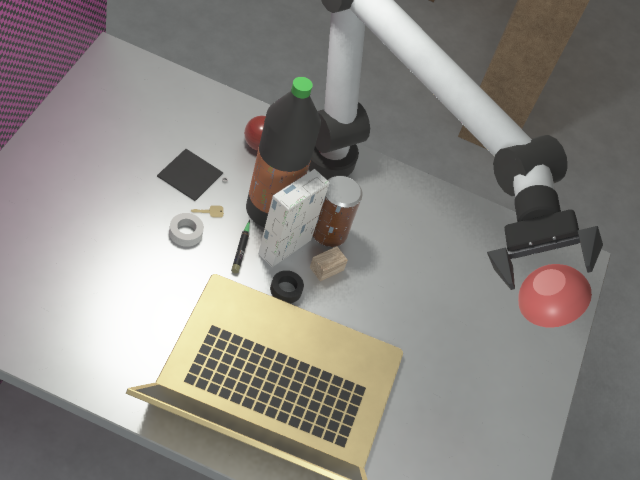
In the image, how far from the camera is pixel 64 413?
7.393ft

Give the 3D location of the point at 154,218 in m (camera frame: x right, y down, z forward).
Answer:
(-0.281, -0.037, 1.711)

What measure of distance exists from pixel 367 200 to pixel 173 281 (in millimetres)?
399

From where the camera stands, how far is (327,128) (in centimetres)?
174.7

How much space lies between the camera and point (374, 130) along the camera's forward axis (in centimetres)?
296.0

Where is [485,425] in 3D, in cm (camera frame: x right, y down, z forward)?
(26.3, 29.5, 160.1)

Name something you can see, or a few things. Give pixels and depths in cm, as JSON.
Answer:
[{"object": "box", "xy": [293, 217], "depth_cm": 161.1}, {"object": "can", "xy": [337, 211], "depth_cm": 166.5}]

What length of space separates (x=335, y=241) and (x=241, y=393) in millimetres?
337

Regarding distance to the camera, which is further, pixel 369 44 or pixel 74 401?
pixel 369 44

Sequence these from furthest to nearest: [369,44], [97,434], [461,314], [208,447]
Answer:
[369,44]
[97,434]
[461,314]
[208,447]

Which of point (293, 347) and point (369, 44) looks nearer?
point (293, 347)

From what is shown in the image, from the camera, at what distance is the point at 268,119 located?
1.57 metres

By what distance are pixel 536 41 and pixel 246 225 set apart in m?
1.27

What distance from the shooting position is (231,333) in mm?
1593

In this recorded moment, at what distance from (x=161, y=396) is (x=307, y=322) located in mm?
341

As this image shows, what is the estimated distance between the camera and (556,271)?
1379 millimetres

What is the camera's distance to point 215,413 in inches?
56.12

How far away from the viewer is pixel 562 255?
1.84 metres
